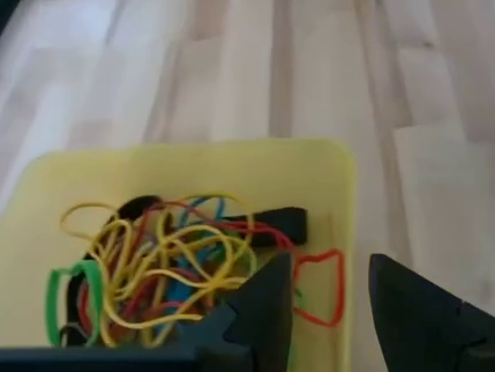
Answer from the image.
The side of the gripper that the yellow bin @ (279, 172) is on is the left.
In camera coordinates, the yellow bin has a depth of 24.7 cm.
